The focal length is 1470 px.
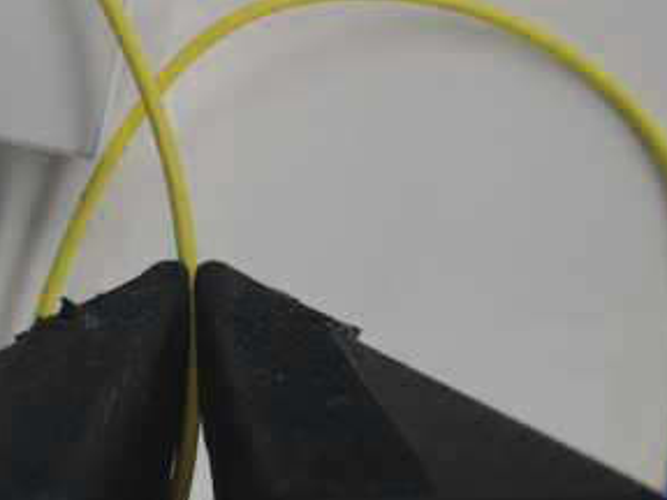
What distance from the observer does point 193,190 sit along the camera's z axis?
0.665 ft

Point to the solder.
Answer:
(126, 47)

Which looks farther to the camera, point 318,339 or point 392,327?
point 392,327

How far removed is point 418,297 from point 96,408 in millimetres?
117

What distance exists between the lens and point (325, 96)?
20.5 cm

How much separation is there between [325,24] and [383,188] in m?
0.024

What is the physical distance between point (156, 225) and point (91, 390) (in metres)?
0.098

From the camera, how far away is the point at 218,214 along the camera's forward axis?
0.667 feet

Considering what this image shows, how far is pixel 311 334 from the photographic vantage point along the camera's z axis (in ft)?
0.407

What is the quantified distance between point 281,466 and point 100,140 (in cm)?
10.2

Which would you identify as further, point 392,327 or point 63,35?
point 392,327

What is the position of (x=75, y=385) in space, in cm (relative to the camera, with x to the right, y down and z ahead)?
(-1.8, 0.9, 10.2)

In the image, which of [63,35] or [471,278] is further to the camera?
[471,278]

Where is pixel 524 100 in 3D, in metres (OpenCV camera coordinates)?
(0.027, -0.021, 0.211)

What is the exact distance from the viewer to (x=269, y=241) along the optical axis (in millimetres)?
205

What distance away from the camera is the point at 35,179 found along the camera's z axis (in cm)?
19.5

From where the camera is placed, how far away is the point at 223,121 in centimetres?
20.3

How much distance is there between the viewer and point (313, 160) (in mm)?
205
